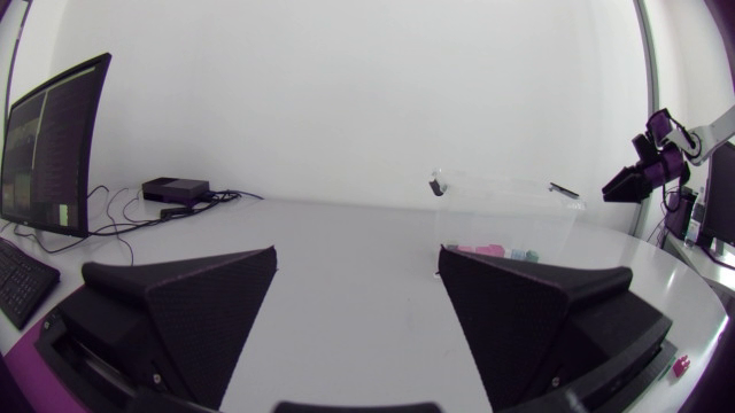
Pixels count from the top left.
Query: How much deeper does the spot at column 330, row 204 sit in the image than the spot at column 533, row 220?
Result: around 468 millimeters
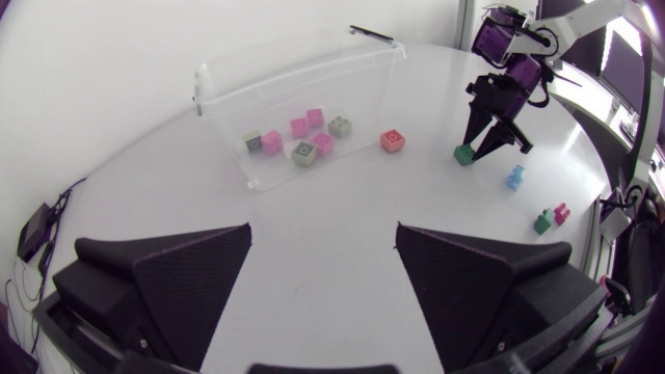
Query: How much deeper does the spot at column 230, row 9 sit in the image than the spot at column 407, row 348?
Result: around 288 millimeters
